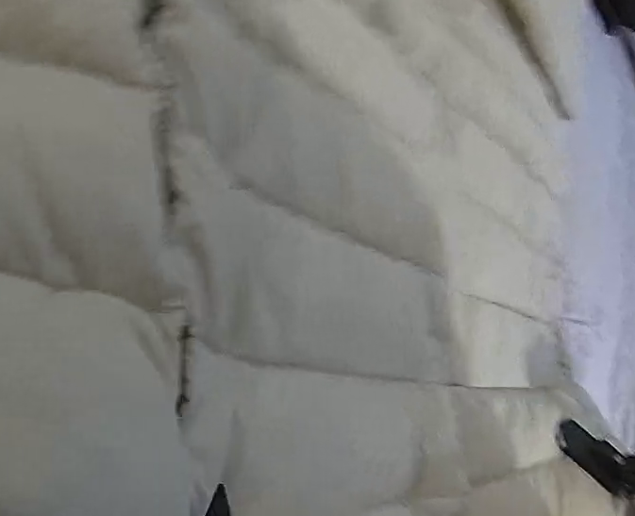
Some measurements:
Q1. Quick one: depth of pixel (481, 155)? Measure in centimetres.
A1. 27.6 centimetres

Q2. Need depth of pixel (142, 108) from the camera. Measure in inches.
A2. 4.2 inches

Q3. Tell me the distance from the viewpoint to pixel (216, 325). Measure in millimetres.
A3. 132 millimetres

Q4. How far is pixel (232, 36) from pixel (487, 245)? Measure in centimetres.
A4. 17.7 centimetres

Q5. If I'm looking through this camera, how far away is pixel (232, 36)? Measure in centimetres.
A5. 13.9 centimetres

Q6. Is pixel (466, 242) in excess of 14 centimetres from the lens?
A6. Yes

